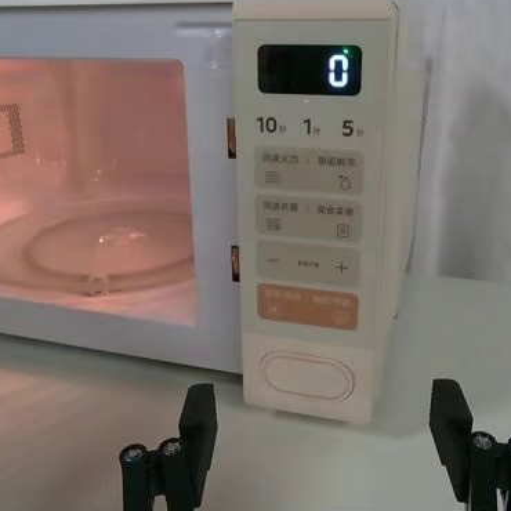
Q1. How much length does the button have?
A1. 0.056 metres

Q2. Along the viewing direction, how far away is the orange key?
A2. 0.315 metres

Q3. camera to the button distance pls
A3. 0.329 metres

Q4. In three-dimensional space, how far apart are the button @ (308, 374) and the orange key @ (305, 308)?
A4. 0.045 metres

